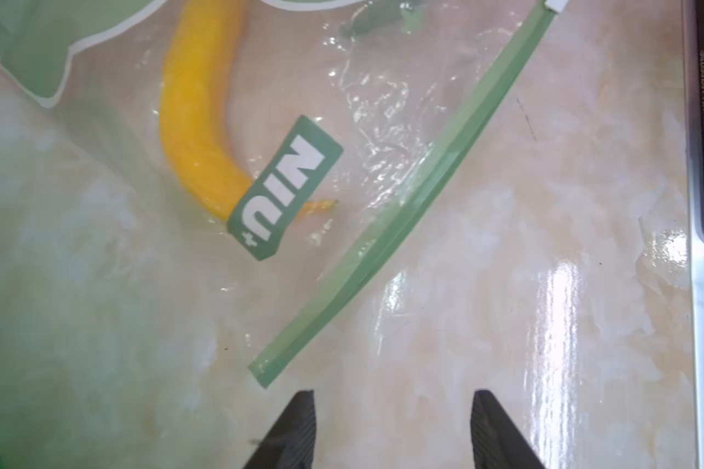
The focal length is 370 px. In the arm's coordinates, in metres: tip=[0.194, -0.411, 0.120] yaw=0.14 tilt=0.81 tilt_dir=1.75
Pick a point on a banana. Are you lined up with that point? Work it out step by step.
Banana: at (199, 106)
Spot straight below the gripper: (404, 371)
Offset right in the image ≈ -0.117 m
Offset up in the image ≈ 0.134 m
Image right, in the arm's axes = (cos(yaw), sin(yaw)) = (cos(0.14), sin(0.14)) = (0.990, 0.140)
Image up, in the arm's axes = (-sin(yaw), cos(yaw)) = (-0.140, 0.990)
Move = offset right · image right + offset up · image up = -0.117 · (0.990, 0.140) + 0.134 · (-0.140, 0.990) = (-0.135, 0.116) m
New position = tip + move = (0.194, -0.411) + (-0.135, 0.116) = (0.059, -0.295) m
Length of the move = √((-0.135)² + 0.116²) = 0.178 m
Lined up (within 0.02 m)? 0.178 ≥ 0.02, so no
